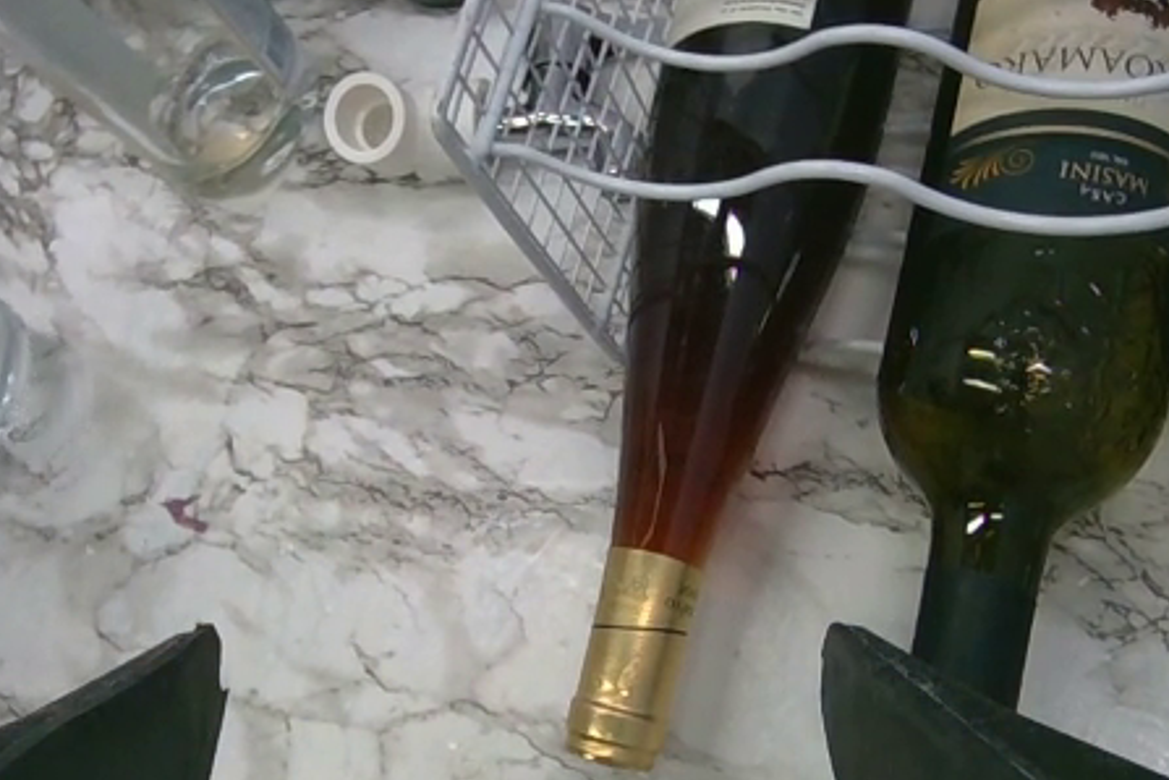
If a detector's box for the gold-capped bottle at [733, 276] landed squarely on the dark green bottle at [1029, 367], is the box displaced to the left or right of where it belongs?
=> right
Reading the picture downward from its upper edge, which comes last, the gold-capped bottle at [733, 276] or the gold cap at [644, 611]?
=> the gold cap
Trading the positions of the dark green bottle at [1029, 367] and the gold cap at [644, 611], which of them, the dark green bottle at [1029, 367] or the gold cap at [644, 611], moves to the right?
=> the gold cap
Reading the photo row by row from the top, which of the gold cap at [644, 611] or the gold-capped bottle at [733, 276] would you reach first?
=> the gold-capped bottle
